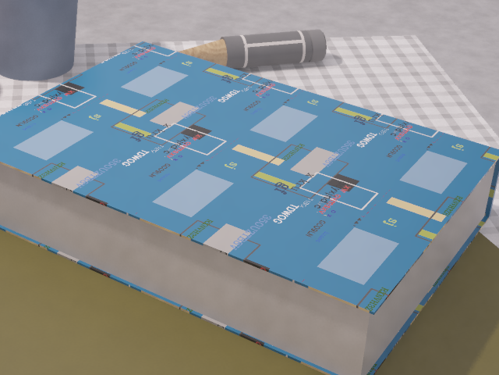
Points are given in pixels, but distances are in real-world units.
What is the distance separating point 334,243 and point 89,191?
0.098 metres

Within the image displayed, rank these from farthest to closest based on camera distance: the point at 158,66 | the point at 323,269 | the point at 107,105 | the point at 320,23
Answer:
the point at 320,23 → the point at 158,66 → the point at 107,105 → the point at 323,269

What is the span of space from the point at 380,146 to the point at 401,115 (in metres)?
0.110

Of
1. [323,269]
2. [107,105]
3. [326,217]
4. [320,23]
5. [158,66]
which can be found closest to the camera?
[323,269]

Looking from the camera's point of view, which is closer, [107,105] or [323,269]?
[323,269]

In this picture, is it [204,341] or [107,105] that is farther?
[107,105]

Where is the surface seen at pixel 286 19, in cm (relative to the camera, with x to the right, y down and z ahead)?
(11.7, -53.0, 293.9)

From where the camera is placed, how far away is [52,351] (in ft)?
1.102

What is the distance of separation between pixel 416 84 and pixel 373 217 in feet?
0.675

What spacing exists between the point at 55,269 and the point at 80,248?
13 millimetres

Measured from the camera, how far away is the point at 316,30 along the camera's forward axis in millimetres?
555

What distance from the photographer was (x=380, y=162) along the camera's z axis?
0.392 meters

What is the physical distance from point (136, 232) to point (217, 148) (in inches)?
2.39

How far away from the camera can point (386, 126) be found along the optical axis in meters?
0.419

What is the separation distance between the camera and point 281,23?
290.4 cm

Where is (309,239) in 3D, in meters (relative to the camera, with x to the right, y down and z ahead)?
(0.022, 0.019, 0.341)

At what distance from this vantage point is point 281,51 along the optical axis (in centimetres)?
54.5

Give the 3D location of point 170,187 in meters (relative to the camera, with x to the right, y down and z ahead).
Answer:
(-0.031, 0.000, 0.367)

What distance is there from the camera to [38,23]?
1.647 feet

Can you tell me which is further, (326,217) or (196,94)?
(196,94)

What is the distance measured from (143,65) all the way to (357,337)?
8.01 inches

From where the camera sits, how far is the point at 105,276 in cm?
37.4

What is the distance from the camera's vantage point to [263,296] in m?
0.334
